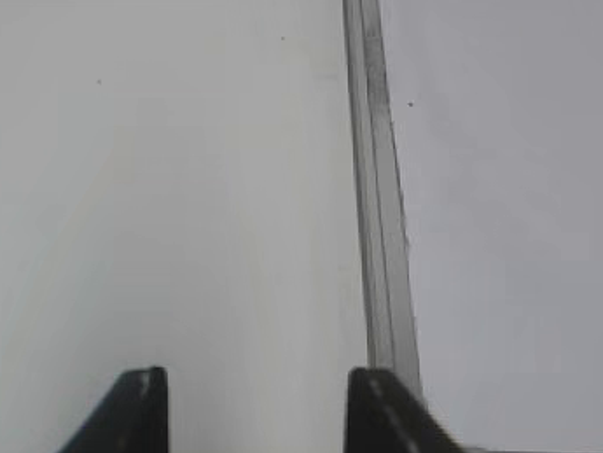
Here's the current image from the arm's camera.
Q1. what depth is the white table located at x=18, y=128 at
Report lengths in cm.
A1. I'd estimate 44.4 cm.

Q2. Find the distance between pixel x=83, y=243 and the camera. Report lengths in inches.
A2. Its depth is about 15.8 in.

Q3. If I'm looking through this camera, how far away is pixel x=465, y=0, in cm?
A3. 50.8 cm from the camera.

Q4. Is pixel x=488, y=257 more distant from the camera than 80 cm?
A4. no

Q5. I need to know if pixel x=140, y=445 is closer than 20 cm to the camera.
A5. yes

